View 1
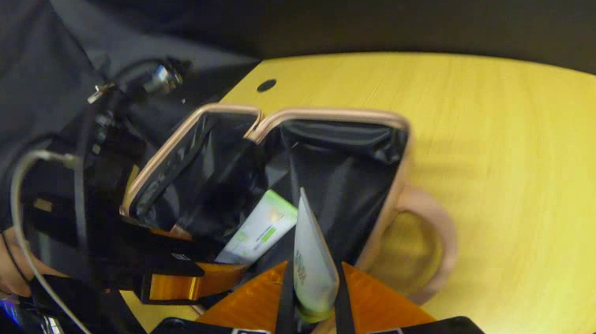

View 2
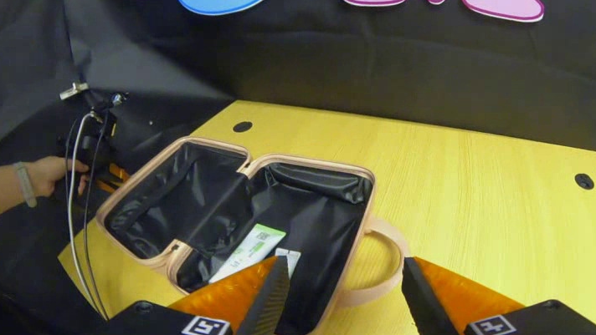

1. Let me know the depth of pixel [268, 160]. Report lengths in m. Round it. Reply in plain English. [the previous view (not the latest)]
The depth at pixel [268, 160] is 0.37 m.
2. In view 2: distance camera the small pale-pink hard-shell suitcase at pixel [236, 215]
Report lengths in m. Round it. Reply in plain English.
The small pale-pink hard-shell suitcase at pixel [236, 215] has a depth from the camera of 0.43 m.
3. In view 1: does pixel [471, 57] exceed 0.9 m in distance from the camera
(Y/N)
N.
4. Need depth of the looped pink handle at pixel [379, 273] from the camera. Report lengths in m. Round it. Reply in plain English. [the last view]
The looped pink handle at pixel [379, 273] sits 0.34 m from the camera.
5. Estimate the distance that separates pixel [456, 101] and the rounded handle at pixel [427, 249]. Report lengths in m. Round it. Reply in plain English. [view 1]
The actual distance between pixel [456, 101] and the rounded handle at pixel [427, 249] is close to 0.26 m.
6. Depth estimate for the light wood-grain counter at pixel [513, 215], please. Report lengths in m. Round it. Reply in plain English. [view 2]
The light wood-grain counter at pixel [513, 215] sits 0.35 m from the camera.
